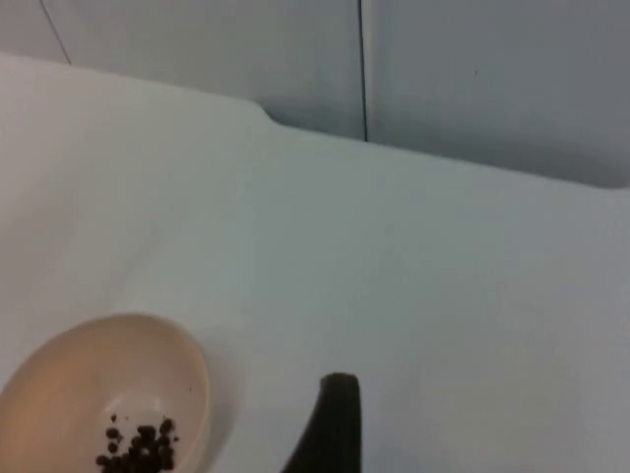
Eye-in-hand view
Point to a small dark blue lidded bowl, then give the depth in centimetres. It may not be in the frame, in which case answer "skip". skip
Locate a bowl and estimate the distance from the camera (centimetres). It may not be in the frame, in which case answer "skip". (103,395), 46 centimeters
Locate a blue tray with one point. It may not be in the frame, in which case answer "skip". skip
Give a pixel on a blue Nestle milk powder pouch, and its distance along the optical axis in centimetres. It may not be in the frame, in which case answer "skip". skip
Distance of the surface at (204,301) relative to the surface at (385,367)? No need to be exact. 17 centimeters
